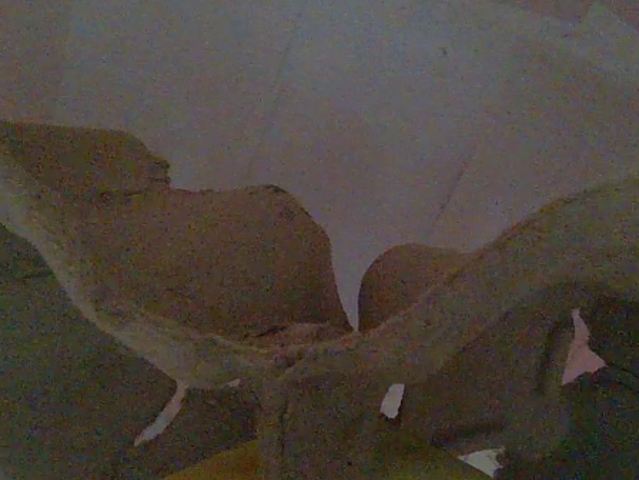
Does the camera see the spot at pixel x=524, y=323 from a shorter distance than the spot at pixel x=188, y=145? (Y/N)
Y.
How far does the spot at pixel x=350, y=127 lie from the point of view of this shot in metres?
0.200 m.
From the spot at pixel x=487, y=372, how far is the spot at pixel x=524, y=323 in metres?
0.010 m.
Please report the distance between the lens and the spot at pixel x=487, y=372. I need it in metres.
0.087 m.
